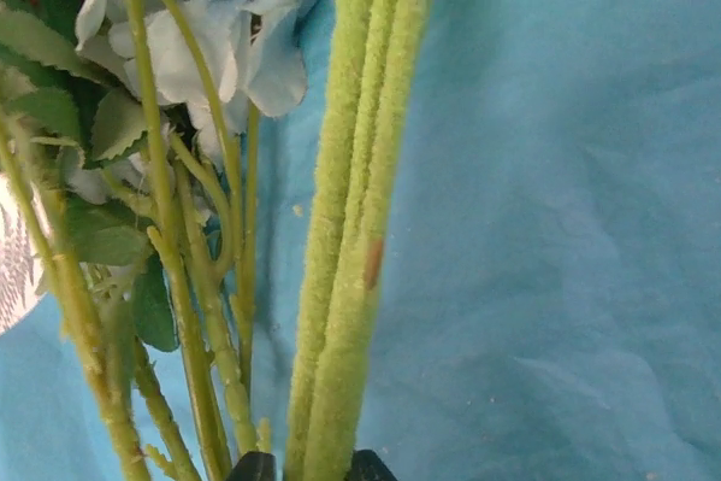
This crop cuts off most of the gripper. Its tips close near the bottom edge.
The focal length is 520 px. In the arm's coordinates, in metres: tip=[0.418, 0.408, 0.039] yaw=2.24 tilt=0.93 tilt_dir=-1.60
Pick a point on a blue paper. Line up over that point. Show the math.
Blue paper: pixel (590, 416)
Going straight down, the gripper lands at: (392, 459)
Gap right in the image ≈ 0.040 m
Gap up in the image ≈ 0.013 m
Image right, in the arm's axes = (cos(yaw), sin(yaw)) = (cos(2.24), sin(2.24)) = (-0.620, 0.784)
Image up, in the arm's axes = (-sin(yaw), cos(yaw)) = (-0.784, -0.620)
Move = gap right × image right + gap up × image up = 0.040 × (-0.620, 0.784) + 0.013 × (-0.784, -0.620) = (-0.035, 0.023) m
Target = tip + move = (0.418, 0.408) + (-0.035, 0.023) = (0.383, 0.431) m
Distance to move = √((-0.035)² + 0.023²) = 0.042 m
Lined up already (within 0.02 m)? 0.042 ≥ 0.02, so no
